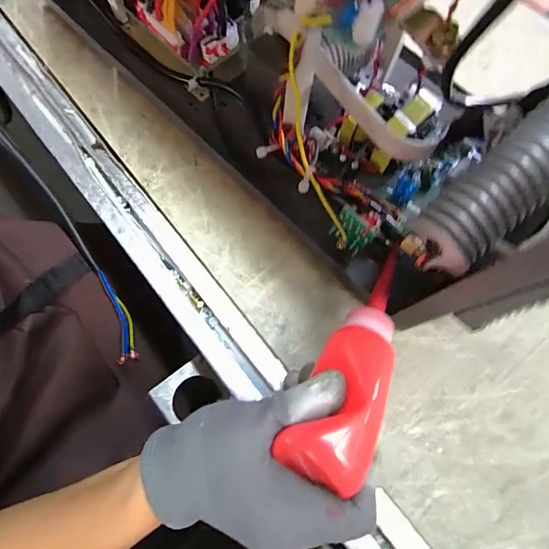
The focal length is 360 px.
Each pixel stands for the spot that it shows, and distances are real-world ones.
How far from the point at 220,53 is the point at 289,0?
5.37 inches

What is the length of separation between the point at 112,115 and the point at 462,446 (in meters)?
0.38

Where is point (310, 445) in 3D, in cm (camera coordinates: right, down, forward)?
(1.7, 7.8, 16.7)

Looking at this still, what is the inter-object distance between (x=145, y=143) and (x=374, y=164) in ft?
0.63

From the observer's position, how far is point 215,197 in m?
0.30

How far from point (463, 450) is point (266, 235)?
206mm

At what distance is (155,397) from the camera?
29.6cm

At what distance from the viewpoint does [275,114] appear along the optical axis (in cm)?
23.4

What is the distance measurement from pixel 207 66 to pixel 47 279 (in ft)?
0.86

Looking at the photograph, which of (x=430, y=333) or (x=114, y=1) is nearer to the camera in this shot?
(x=430, y=333)

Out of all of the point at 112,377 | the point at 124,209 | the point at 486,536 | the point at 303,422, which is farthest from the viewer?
the point at 112,377

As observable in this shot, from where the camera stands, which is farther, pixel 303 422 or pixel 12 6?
pixel 12 6

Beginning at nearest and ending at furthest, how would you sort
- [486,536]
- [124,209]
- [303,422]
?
[303,422] → [486,536] → [124,209]

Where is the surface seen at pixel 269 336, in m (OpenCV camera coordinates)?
(-0.003, 0.045, 0.265)

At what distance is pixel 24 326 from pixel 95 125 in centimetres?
19.8

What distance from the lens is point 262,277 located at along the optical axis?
0.28 metres

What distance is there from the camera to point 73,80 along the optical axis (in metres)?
0.33

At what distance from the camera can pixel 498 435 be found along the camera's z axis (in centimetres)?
25.0

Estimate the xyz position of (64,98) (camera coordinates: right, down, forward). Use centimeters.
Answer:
(-18.9, -15.9, 32.5)

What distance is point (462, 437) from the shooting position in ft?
0.82

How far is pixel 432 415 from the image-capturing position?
0.830 feet

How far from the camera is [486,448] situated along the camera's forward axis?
247 mm

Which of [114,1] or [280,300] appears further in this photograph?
[114,1]
